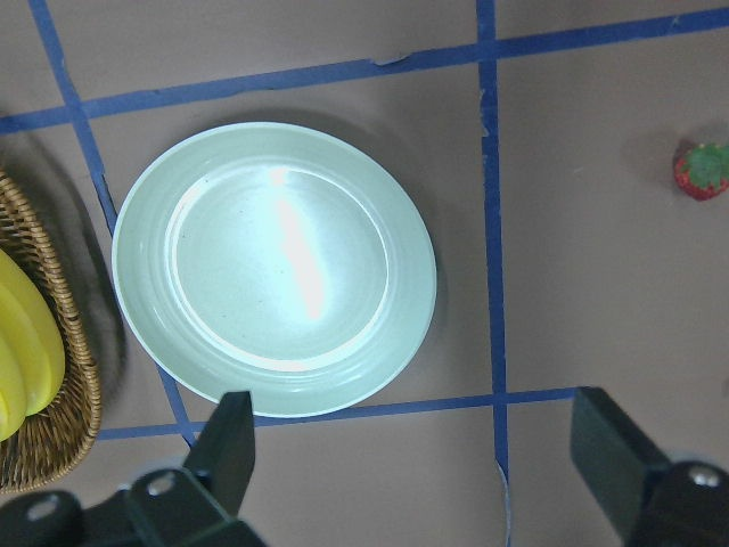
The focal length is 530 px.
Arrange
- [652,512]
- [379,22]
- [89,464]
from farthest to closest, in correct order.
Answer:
1. [89,464]
2. [379,22]
3. [652,512]

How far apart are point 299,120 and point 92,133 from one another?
0.404 feet

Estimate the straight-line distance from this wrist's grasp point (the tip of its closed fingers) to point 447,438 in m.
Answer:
0.26

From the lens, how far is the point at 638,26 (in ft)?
0.93

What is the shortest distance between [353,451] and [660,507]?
0.34 metres

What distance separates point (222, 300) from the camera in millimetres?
351

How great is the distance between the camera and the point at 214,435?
117 millimetres

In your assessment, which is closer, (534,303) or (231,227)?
(231,227)

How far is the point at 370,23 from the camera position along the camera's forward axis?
28.6 centimetres

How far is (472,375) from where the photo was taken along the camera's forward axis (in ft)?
1.25

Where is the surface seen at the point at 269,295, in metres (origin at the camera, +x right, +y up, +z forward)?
(-0.068, -0.015, 0.349)

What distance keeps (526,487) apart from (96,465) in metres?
0.34

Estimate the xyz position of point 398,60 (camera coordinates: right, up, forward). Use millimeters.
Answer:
(14, 116, 294)

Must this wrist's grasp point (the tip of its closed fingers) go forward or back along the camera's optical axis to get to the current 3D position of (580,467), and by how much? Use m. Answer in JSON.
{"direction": "back", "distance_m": 0.019}

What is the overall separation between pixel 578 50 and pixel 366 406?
270 millimetres

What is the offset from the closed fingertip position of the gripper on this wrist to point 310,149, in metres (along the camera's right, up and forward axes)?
(-0.047, 0.107, 0.138)

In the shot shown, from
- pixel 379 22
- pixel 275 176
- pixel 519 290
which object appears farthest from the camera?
pixel 519 290

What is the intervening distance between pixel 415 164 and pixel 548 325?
0.472 ft

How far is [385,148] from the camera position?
0.31 m

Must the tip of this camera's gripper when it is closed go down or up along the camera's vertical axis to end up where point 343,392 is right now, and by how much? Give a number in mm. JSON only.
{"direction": "down", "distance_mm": 43}

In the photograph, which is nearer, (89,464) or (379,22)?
(379,22)

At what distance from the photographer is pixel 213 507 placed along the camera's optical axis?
0.09m

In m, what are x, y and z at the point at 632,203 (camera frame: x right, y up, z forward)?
(0.158, 0.042, 0.324)

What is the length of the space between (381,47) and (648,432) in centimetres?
33.3

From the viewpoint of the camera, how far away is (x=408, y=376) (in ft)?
1.25

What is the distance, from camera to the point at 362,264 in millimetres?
338

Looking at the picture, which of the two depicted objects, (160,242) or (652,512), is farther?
(160,242)
